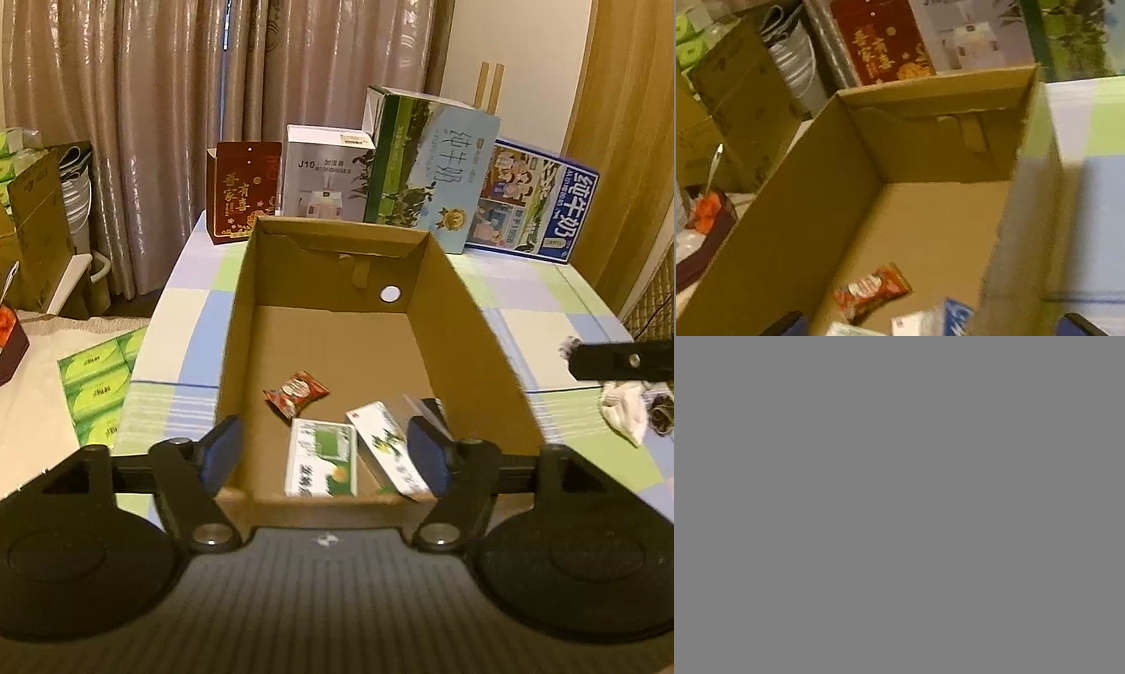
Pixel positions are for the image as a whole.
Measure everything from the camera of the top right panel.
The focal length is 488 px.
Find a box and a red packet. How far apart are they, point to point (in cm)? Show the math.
Box: pixel (791, 202), depth ≈ 42.4 cm
Red packet: pixel (872, 284), depth ≈ 43.3 cm
Gap across the image ≈ 10.4 cm
Depth gap = 43.3 - 42.4 = 0.9 cm
Distance = √(gap across the image² + depth gap²) = √(10.4² + 0.9²) = 10.4 cm
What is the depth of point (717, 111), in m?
1.131
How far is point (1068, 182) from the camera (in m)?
0.473
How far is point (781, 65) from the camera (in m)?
1.477
